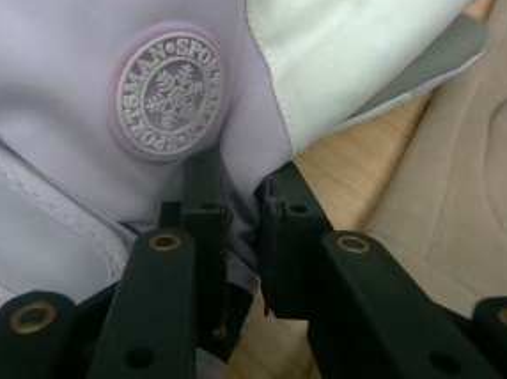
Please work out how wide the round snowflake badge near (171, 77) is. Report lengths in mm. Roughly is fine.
25 mm
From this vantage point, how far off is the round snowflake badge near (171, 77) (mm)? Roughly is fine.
92 mm
